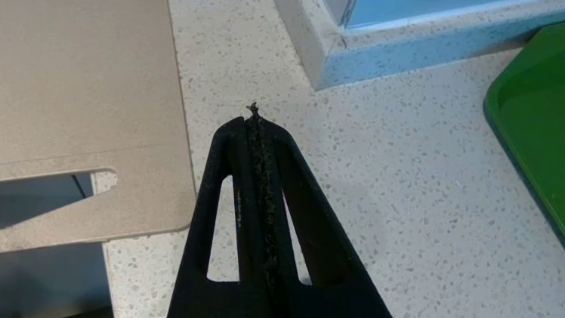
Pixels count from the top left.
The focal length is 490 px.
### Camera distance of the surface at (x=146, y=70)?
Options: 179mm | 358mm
358mm

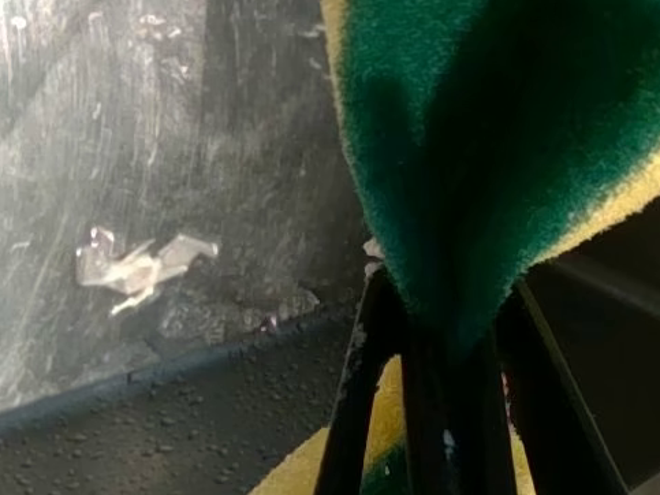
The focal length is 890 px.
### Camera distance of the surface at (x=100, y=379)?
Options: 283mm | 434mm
434mm

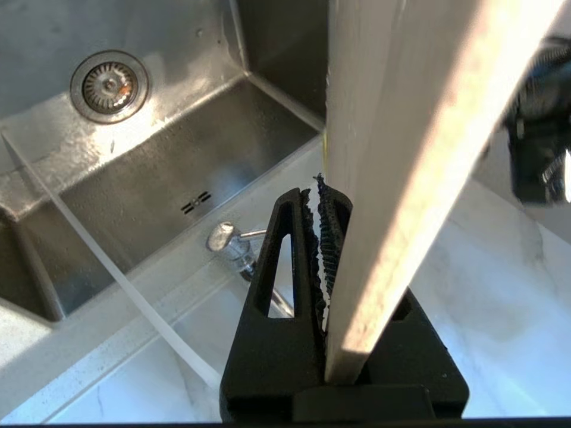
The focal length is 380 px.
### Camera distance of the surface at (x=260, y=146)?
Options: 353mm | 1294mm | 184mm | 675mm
675mm

